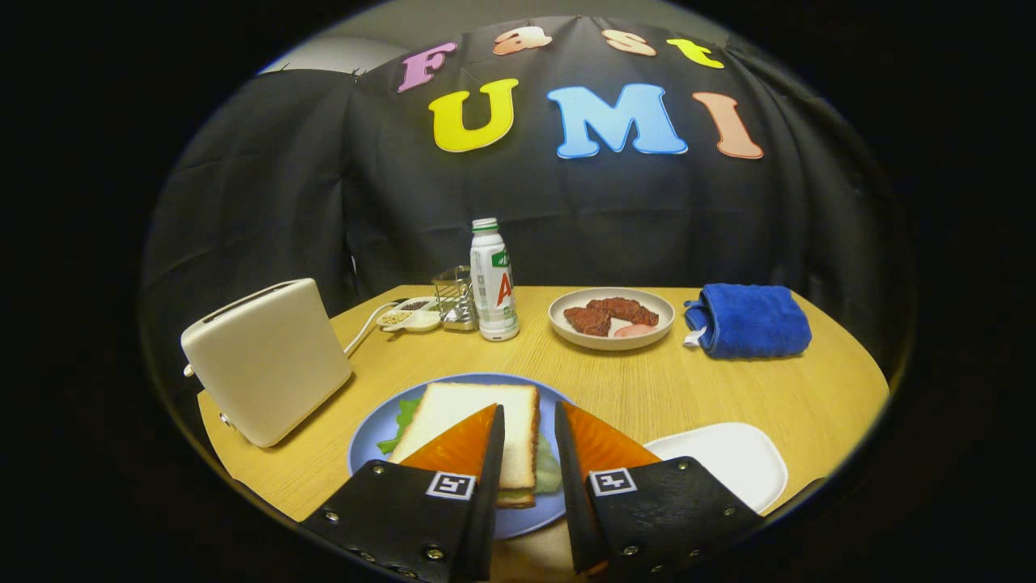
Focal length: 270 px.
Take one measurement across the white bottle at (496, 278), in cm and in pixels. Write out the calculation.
Physical size ≈ 6.1 cm
Endpoints: (472, 282), (511, 276)
Apparent size = √((511 - 472)² + (282 - 276)²) = 39 px
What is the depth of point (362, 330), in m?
0.46
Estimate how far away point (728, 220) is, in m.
0.53
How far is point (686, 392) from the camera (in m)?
0.24
